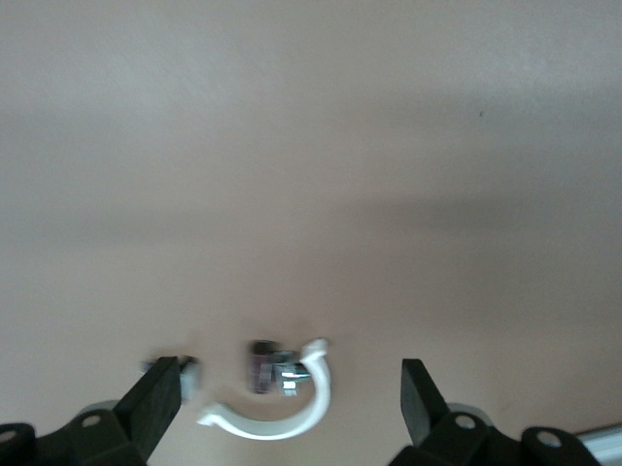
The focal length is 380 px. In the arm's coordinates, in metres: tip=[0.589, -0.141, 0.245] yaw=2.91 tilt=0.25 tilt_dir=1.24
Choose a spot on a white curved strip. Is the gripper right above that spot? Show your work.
White curved strip: pixel (219, 415)
Spot straight below the gripper: (309, 216)
Offset right in the picture ≈ -0.125 m
Offset up in the picture ≈ -0.271 m
Picture right, in the arm's axes = (cos(yaw), sin(yaw)) = (cos(2.91), sin(2.91)) = (-0.973, 0.230)
Picture up, in the arm's axes = (-sin(yaw), cos(yaw)) = (-0.230, -0.973)
Move = offset right · picture right + offset up · picture up = -0.125 · (-0.973, 0.230) + (-0.271) · (-0.230, -0.973) = (0.184, 0.235) m
New position = tip + move = (0.589, -0.141) + (0.184, 0.235) = (0.773, 0.094) m
Distance to move = √(0.184² + 0.235²) = 0.298 m
Lined up (within 0.02 m)? 0.298 ≥ 0.02, so no
